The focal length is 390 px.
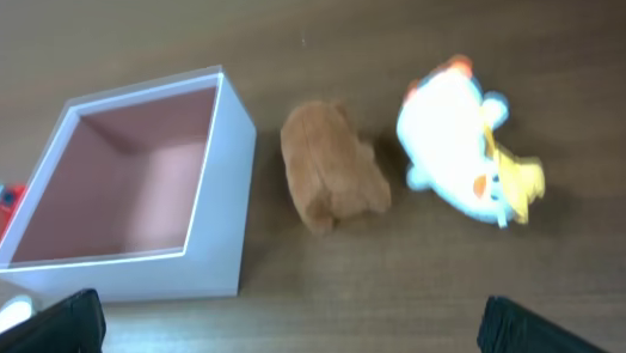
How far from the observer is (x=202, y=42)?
0.584 meters

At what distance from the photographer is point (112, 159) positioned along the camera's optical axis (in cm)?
45.9

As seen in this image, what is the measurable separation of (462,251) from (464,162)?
0.072 m

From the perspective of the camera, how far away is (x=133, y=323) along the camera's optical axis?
13.89 inches

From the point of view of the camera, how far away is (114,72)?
0.602m

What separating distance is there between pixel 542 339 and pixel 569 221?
0.912 ft

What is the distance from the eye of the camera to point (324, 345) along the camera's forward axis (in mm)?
302

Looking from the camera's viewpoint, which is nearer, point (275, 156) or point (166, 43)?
point (275, 156)

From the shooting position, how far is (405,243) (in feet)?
1.084

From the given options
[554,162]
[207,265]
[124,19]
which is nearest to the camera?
[207,265]

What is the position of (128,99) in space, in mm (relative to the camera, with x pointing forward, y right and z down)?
(404, -197, -82)

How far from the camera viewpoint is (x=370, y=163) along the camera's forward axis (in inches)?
12.70

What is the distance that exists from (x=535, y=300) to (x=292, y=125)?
0.224 metres

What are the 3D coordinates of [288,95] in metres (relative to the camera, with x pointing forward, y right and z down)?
(0.467, -0.030, -0.099)

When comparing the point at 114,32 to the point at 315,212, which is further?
the point at 114,32

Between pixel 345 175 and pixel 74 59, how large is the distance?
1.940 feet

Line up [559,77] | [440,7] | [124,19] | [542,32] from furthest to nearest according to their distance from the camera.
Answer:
[124,19] > [440,7] > [542,32] > [559,77]

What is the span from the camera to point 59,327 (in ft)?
0.245

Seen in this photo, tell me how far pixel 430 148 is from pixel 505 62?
0.172 meters

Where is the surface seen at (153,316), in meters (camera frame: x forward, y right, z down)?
(0.351, -0.146, 0.128)

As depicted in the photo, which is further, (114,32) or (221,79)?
(114,32)

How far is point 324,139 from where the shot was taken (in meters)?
0.305

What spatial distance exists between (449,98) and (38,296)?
0.446 m
